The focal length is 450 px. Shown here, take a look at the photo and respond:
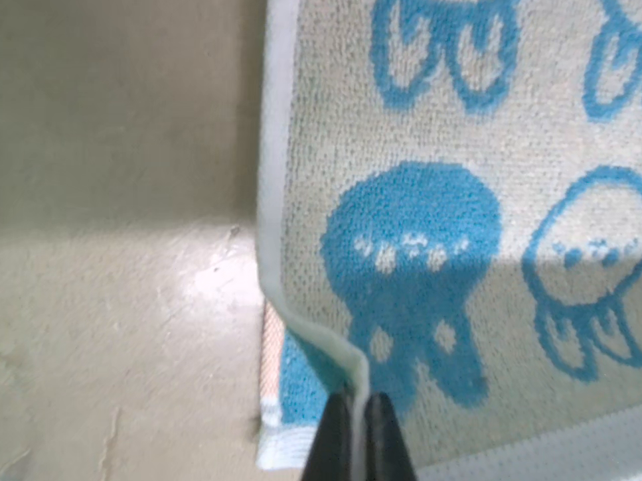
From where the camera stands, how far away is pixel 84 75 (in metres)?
0.10

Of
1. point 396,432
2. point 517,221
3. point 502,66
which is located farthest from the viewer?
point 517,221

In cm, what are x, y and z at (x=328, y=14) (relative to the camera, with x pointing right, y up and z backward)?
(0.2, 4.9, -9.6)

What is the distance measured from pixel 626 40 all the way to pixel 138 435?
0.580ft

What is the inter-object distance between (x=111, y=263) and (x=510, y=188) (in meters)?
0.11

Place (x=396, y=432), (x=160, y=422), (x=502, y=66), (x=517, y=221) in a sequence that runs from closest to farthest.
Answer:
(x=396, y=432) → (x=502, y=66) → (x=517, y=221) → (x=160, y=422)

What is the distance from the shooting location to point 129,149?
0.11 meters

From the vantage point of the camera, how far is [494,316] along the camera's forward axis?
0.13 metres

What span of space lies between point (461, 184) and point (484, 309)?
3.8cm

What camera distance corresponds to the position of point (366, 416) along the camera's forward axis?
9.1cm

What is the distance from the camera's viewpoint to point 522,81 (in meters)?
0.11

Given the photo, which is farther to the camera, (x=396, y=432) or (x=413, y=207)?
(x=413, y=207)

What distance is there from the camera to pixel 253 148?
0.371 ft

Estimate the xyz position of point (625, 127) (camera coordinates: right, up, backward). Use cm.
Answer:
(9.0, 3.1, -12.0)

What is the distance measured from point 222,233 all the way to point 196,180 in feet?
0.05

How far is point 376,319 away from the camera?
127 mm

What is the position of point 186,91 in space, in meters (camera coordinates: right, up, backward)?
(-0.031, 0.033, -0.105)

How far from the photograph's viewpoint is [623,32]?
107mm

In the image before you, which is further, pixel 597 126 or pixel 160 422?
pixel 160 422

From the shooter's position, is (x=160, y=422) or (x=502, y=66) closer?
(x=502, y=66)

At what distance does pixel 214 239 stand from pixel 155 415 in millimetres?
58

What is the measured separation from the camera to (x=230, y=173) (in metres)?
0.12

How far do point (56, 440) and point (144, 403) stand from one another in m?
0.03
